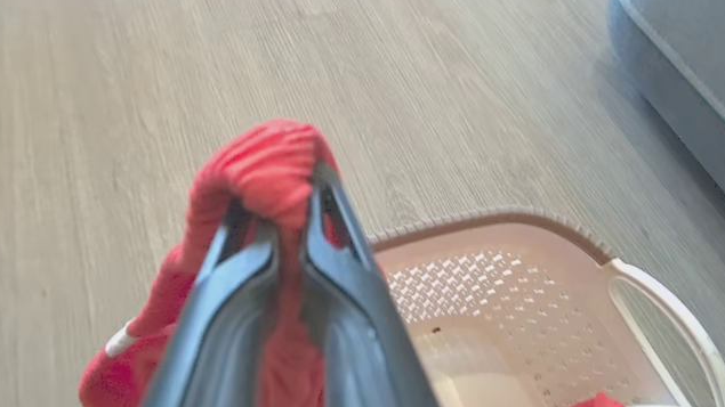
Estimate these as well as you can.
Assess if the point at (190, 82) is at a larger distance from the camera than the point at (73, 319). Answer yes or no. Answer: Yes
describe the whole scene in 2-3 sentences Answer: The view looks down at a light greyish wood-look floor, with a dark two-jaw gripper holding a bunched red cloth that has a small white patch. To the right is a perforated pinkish-beige basket with a white handle, and a bit of red shows at its bottom edge. Part of a grey-blue piece of furniture, possibly a sofa, is in the top right corner.
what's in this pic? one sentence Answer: A dark gripper is pinching a bunched red cloth beside a pinkish-beige plastic basket on a wood-look floor.
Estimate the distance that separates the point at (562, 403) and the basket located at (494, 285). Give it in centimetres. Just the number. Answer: 9.4
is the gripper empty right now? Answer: No, it's holding something.
